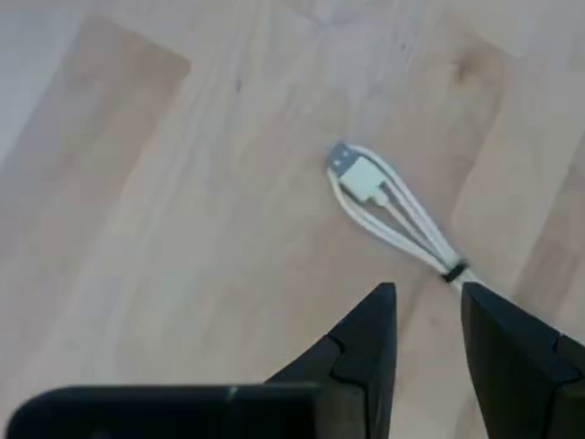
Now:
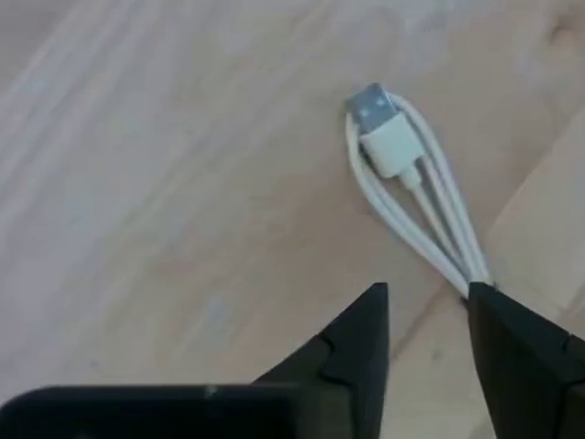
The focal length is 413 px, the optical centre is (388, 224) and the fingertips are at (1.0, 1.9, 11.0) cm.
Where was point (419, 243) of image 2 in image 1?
[398, 241]
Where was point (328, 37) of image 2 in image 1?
[303, 120]
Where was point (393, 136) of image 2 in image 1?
[359, 173]
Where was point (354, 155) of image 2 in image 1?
[337, 192]
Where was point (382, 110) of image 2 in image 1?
[348, 158]
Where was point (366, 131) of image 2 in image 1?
[341, 174]
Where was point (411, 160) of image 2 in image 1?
[377, 186]
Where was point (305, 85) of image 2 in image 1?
[295, 155]
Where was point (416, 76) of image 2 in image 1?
[370, 130]
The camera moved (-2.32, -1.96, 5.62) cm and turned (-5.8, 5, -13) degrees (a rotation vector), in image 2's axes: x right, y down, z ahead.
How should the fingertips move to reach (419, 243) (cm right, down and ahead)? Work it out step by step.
Same point in image 1: (398, 241)
Lens distortion: small
With the camera's turn undone = (398, 241) rotated by (5.8, -5, 13) degrees = (363, 197)
Shift in x = 363 - 419 = -56 px
Pixels from centre = 363 - 388 = -25 px
Depth = (focal length * move right - pixels from centre * move ahead) / shift = (413 * (-2.32) - (-25) * 5.62) / (-56) = (-958.16 - (-140.5)) / (-56) = -817.66 / (-56) = 14.6 cm
Right of the camera = (x - centre x) * depth / focal length = (419 - 388) * 14.6 / 413 = 1.1 cm
Down from the camera = (y - centre y) * depth / focal length = (243 - 224) * 14.6 / 413 = 0.7 cm
From the fingertips = (right, down, depth) - fingertips = (1.1, 0.7, 14.6) - (1.0, 1.9, 11.0) = (0.1, -1.2, 3.6) cm
Between the fingers? no
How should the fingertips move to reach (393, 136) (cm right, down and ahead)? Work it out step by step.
Same point in image 1: (359, 173)
Lens distortion: small
With the camera's turn undone = (359, 173) rotated by (5.8, -5, 13) degrees = (339, 120)
Shift in x = 339 - 393 = -54 px
Pixels from centre = 339 - 388 = -49 px
Depth = (focal length * move right - pixels from centre * move ahead) / shift = (413 * (-2.32) - (-49) * 5.62) / (-54) = (-958.16 - (-275.38)) / (-54) = -682.78 / (-54) = 12.6 cm
Right of the camera = (x - centre x) * depth / focal length = (393 - 388) * 12.6 / 413 = 0.2 cm
Down from the camera = (y - centre y) * depth / focal length = (136 - 224) * 12.6 / 413 = -2.7 cm
From the fingertips = (right, down, depth) - fingertips = (0.2, -2.7, 12.6) - (1.0, 1.9, 11.0) = (-0.8, -4.6, 1.6) cm
Between the fingers? no
